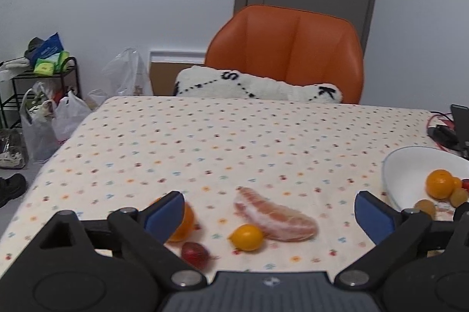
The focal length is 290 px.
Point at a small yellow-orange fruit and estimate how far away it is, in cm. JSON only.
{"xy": [246, 237], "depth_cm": 23.0}
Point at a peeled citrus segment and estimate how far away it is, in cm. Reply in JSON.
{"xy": [277, 219], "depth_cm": 24.9}
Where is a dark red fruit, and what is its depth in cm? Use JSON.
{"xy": [194, 252], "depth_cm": 20.3}
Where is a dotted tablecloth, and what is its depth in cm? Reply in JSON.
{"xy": [235, 139], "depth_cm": 40.5}
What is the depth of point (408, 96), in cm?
137.8
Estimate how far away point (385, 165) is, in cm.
31.6
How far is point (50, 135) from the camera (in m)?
1.197
